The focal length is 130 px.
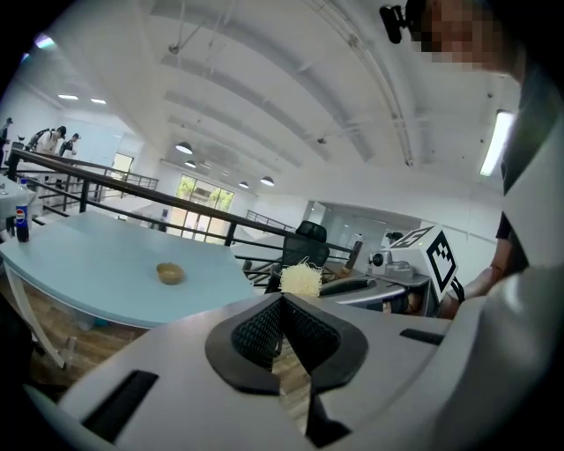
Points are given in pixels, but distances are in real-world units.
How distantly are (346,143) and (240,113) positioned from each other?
3.27 metres

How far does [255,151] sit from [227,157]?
5.972 ft

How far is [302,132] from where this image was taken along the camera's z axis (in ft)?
11.53

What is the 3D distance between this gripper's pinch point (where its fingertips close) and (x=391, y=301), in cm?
10.4

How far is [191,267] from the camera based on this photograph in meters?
0.60

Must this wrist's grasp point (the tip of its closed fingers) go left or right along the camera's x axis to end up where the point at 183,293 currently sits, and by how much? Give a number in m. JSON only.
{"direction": "left", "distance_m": 0.377}

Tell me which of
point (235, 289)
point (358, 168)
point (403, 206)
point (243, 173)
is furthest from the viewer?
point (243, 173)

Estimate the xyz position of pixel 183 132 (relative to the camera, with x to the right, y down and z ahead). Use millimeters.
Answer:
(-4153, -4036, 4264)

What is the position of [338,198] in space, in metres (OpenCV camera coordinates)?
(1.799, -0.846, 3.852)

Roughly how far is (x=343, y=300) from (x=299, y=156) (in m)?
5.51

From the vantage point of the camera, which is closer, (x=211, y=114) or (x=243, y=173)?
(x=211, y=114)

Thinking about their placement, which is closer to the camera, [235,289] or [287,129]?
[235,289]

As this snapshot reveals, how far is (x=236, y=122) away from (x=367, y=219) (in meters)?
5.91

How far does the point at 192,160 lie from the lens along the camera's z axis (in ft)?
19.48

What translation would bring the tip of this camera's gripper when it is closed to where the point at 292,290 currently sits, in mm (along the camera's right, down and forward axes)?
(4, 13, 18)

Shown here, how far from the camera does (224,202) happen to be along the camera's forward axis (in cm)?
694.7

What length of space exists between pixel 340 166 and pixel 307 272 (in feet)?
15.73

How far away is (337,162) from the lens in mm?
4113

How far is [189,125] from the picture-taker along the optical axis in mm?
3835

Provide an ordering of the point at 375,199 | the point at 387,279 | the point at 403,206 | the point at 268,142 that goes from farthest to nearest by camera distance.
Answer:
1. the point at 268,142
2. the point at 375,199
3. the point at 403,206
4. the point at 387,279

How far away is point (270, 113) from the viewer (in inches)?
114.61

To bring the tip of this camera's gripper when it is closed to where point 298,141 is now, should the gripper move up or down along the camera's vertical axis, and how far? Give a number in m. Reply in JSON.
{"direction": "up", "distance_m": 2.843}

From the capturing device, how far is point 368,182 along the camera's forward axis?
3179mm

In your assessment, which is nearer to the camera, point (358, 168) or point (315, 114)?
point (315, 114)

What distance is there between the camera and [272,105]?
273.9 cm

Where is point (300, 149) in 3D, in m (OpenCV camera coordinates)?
(0.735, -2.743, 4.326)

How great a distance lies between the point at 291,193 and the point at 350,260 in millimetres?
3659
